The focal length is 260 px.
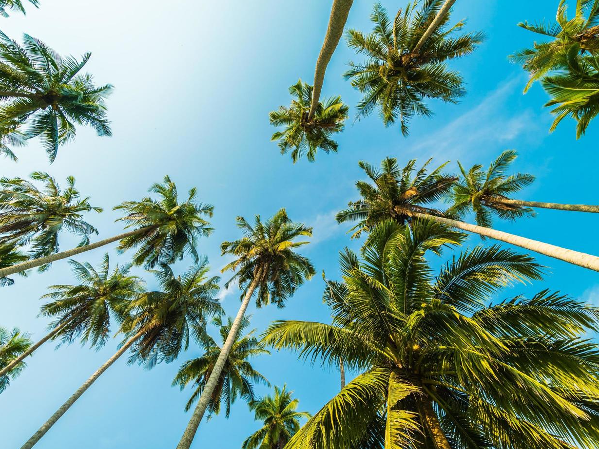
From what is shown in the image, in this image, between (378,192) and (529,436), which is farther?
(378,192)

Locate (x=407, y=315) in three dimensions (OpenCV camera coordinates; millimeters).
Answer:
(2546, 2177, 6208)

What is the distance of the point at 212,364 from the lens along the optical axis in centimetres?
1788

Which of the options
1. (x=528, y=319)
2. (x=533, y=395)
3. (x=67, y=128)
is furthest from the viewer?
(x=67, y=128)

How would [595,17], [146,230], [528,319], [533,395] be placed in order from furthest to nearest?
[146,230], [595,17], [528,319], [533,395]

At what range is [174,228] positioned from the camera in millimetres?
15553

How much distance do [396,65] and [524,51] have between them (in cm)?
546

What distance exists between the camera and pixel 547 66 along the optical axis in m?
11.0

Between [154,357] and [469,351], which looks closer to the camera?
[469,351]

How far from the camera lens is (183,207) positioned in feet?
53.8

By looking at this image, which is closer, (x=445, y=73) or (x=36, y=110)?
(x=36, y=110)

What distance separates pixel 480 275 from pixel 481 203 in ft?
39.6

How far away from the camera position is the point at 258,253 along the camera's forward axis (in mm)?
16784

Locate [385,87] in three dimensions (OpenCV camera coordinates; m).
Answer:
(5.24, -8.41, 16.10)

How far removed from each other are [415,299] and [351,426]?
120 inches

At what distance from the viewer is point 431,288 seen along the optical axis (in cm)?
644

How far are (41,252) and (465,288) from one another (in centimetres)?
2252

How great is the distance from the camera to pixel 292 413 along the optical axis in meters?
20.8

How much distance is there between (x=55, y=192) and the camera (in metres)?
15.7

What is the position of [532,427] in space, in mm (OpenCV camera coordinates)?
(3870, 3401, 4455)

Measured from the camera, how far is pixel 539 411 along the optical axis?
444 cm

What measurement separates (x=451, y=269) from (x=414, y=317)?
1.97 metres

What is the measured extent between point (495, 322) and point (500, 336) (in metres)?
0.30
